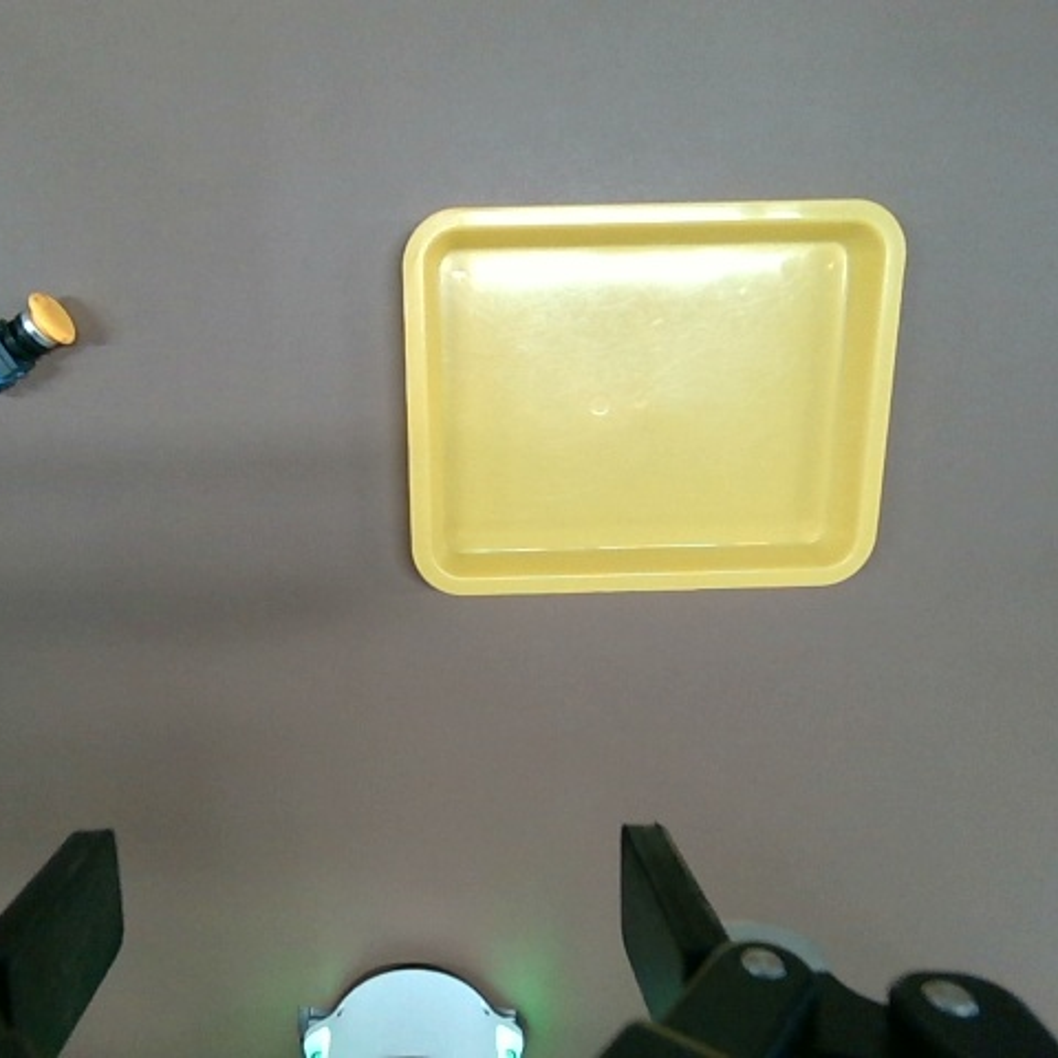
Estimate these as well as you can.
need width of the yellow tray at (653,397)
Report lengths in mm.
333 mm.
depth of the yellow tray at (653,397)
Report lengths in mm.
608 mm.
